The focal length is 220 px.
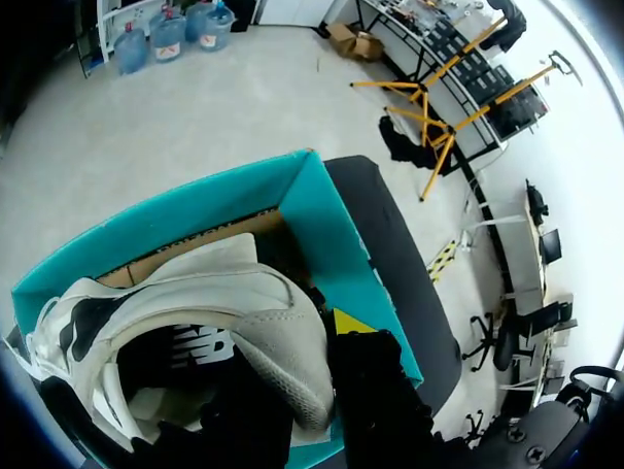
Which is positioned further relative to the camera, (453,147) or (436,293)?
(453,147)

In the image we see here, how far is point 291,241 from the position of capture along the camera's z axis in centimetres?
32.5

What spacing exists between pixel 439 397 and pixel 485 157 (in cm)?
247.9

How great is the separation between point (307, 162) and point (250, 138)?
120.2 centimetres

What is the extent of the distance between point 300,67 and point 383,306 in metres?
2.08

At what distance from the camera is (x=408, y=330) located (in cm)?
37.6

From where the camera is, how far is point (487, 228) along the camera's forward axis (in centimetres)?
208.4

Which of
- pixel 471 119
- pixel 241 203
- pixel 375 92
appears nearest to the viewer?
pixel 241 203

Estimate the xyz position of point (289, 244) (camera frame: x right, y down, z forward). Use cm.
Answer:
(-3.3, 1.5, 32.3)

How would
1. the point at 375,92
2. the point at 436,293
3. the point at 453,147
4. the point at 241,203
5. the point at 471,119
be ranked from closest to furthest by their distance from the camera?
1. the point at 241,203
2. the point at 436,293
3. the point at 471,119
4. the point at 375,92
5. the point at 453,147

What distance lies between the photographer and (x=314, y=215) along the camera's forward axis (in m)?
0.24

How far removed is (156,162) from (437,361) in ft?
4.98

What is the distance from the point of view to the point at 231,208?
0.24m

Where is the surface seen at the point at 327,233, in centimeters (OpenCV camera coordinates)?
(1.7, -0.1, 23.4)

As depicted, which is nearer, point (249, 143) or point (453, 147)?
point (249, 143)

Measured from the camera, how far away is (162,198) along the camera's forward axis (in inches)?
5.56

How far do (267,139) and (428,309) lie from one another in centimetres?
126.7

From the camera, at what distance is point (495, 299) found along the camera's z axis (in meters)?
1.88

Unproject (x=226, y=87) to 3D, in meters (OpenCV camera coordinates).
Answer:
(-0.640, -1.074, 1.244)

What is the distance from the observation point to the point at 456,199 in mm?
1899

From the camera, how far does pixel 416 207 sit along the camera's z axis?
1.60m

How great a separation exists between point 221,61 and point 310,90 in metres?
0.82

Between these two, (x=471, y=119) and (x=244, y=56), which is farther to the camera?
(x=244, y=56)
